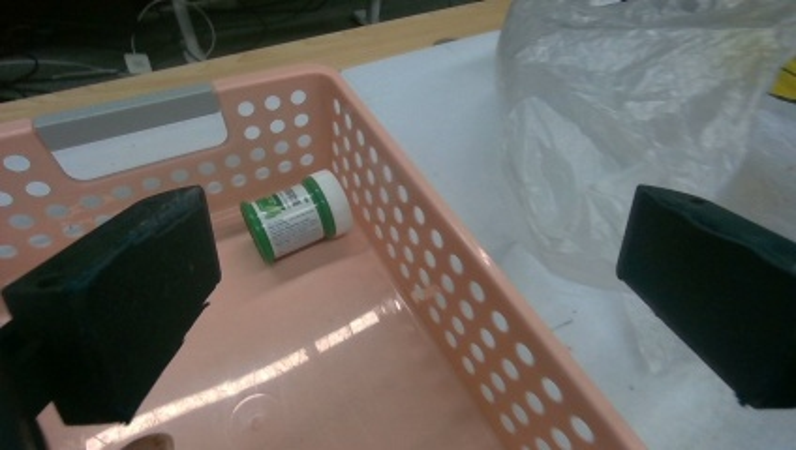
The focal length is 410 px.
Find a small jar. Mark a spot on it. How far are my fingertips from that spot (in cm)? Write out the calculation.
Where the fingertips would meet: pixel (416, 207), depth ≈ 10.8 cm
Small jar: pixel (299, 216), depth ≈ 22.7 cm
Forward = object depth - fingertip depth = 22.7 - 10.8 = 11.9 cm
Right of the fingertips ≈ -6.0 cm
Down from the fingertips ≈ 0.0 cm
Distance = √(forward² + right² + down²) = √(11.9² + (-6.0)² + 0.0²) = 13.3 cm
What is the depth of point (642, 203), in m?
0.08
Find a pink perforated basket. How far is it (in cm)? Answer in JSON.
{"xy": [372, 344], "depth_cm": 22.0}
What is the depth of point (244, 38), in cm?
158.4
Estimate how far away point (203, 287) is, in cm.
7.7
